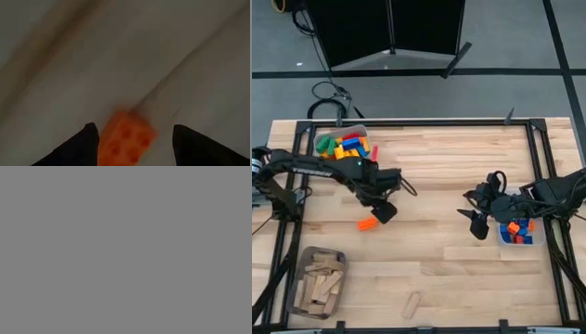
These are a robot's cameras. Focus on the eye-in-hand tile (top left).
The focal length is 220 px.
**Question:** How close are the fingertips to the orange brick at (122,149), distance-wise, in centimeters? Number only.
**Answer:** 5.8

